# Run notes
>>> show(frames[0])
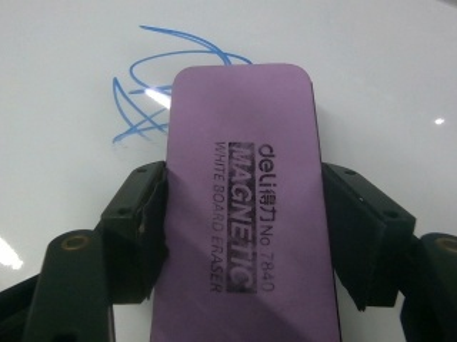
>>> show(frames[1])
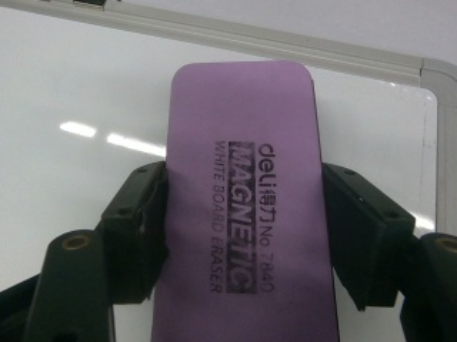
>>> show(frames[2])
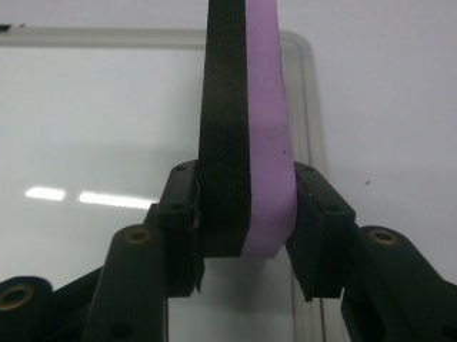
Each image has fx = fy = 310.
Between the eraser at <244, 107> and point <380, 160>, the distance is 10.2 cm.
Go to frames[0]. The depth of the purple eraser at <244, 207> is 8.4 cm.
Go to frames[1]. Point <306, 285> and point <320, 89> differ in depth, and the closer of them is point <306, 285>.
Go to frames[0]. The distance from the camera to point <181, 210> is 8.5 cm.
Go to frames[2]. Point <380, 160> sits 16.2 cm from the camera.
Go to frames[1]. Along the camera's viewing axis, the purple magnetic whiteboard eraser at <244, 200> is 8.4 cm out.
